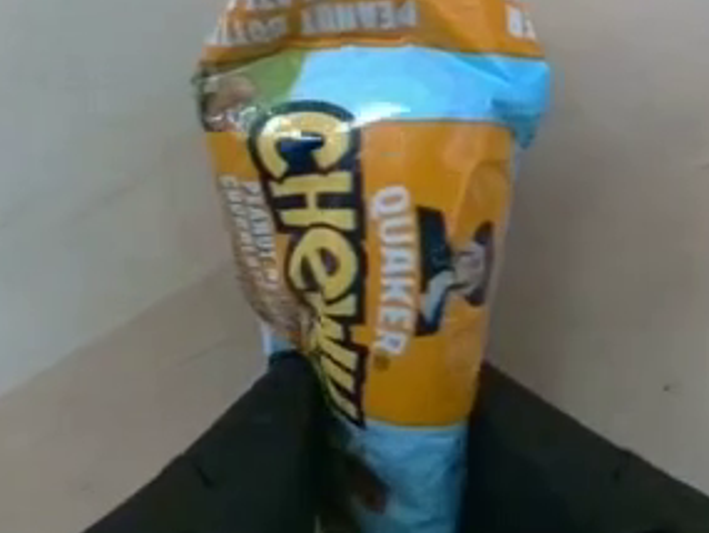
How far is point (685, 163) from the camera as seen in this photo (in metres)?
0.097

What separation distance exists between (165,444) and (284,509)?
2.04 inches

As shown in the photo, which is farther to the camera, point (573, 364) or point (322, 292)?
point (573, 364)

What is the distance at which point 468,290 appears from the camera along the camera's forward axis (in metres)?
0.081

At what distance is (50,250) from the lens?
0.347 ft

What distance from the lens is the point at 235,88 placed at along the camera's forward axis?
0.079 meters

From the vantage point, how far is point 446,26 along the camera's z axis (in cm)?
7.6

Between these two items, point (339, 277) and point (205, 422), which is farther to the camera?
point (205, 422)

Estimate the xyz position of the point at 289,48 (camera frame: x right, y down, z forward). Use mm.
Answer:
(-6, -21, 78)

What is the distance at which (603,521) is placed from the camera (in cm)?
6.6

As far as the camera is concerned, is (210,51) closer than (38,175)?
Yes

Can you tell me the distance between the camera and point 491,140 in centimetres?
7.7

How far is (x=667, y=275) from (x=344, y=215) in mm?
48

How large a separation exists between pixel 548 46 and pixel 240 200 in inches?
1.58

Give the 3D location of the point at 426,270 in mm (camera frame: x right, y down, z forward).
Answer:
(7, 0, 78)

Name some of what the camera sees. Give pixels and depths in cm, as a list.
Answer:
- orange-wrapped granola bar [369,240]: 7.7 cm

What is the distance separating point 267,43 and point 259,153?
0.036ft

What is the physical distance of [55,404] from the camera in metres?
0.114
